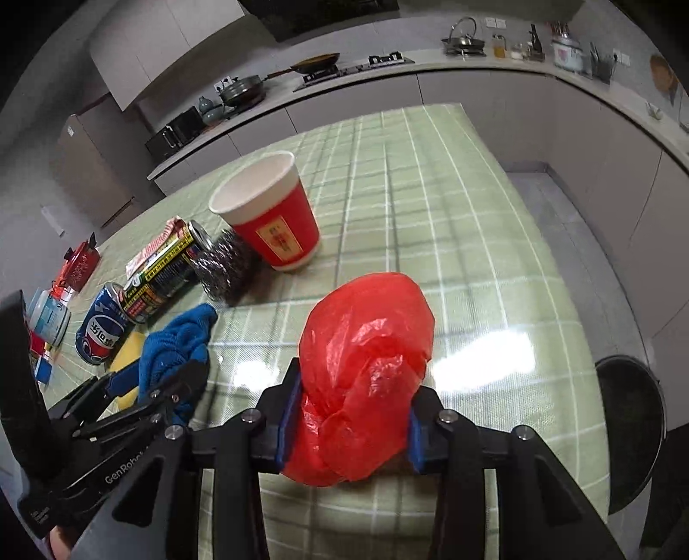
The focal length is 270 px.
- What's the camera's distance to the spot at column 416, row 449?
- The camera is 6.9 cm from the spot at column 416, row 449.
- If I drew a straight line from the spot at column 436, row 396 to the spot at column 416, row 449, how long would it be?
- It comes to 2.6 cm.
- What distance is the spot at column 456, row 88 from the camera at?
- Around 104.6 cm.
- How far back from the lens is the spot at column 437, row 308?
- Somewhere near 16.1 cm.
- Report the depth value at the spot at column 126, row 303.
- It's 22.4 cm away.
